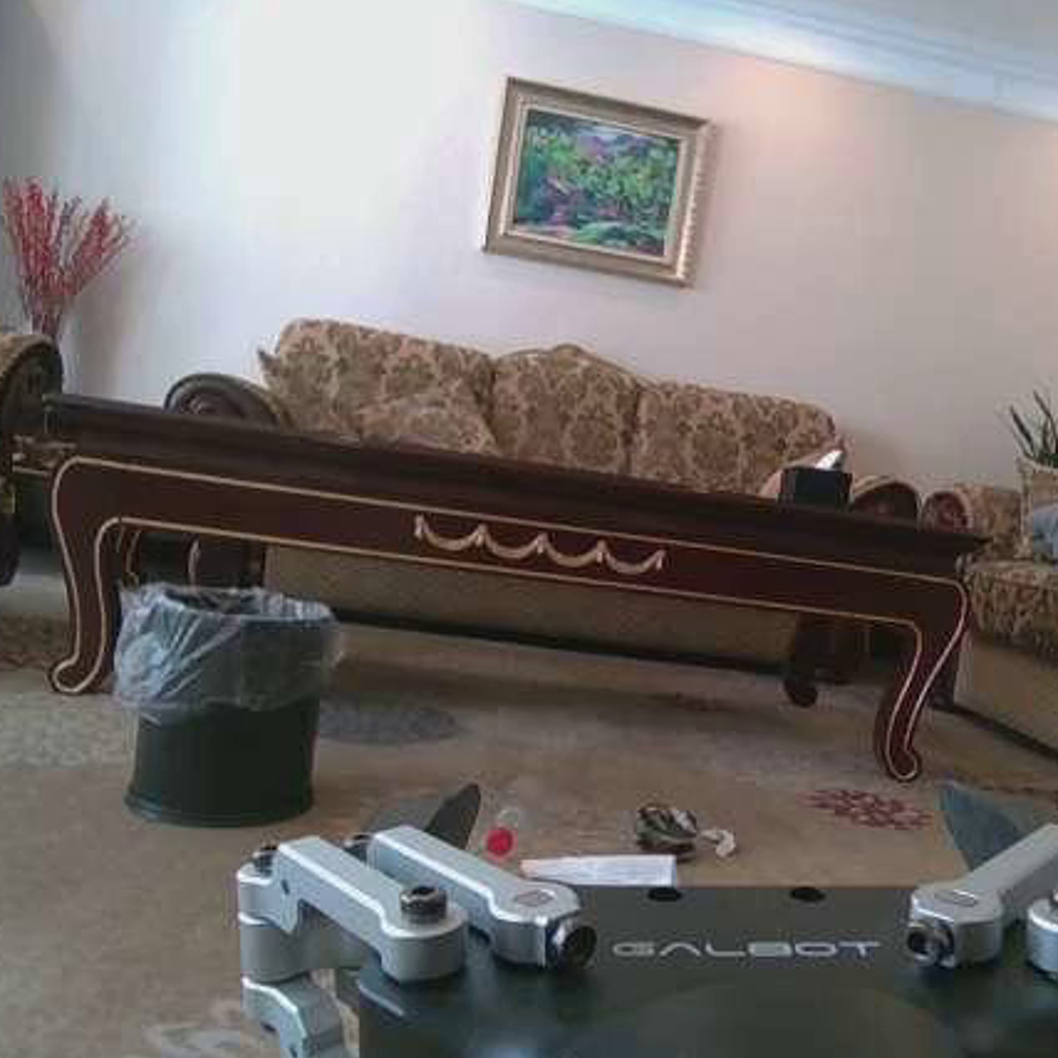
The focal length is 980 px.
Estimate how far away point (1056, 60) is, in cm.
394.2
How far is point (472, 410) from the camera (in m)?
3.378
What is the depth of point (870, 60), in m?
3.869
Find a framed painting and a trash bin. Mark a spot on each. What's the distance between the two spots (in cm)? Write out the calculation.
Framed painting: at (595, 174), depth ≈ 373.8 cm
Trash bin: at (221, 670), depth ≈ 114.6 cm
Gap across the image ≈ 168.7 cm
Depth gap = 373.8 - 114.6 = 259.2 cm
Distance = sqrt(gap across the image^2 + depth gap^2) = sqrt(168.7^2 + 259.2^2) = 309.3 cm
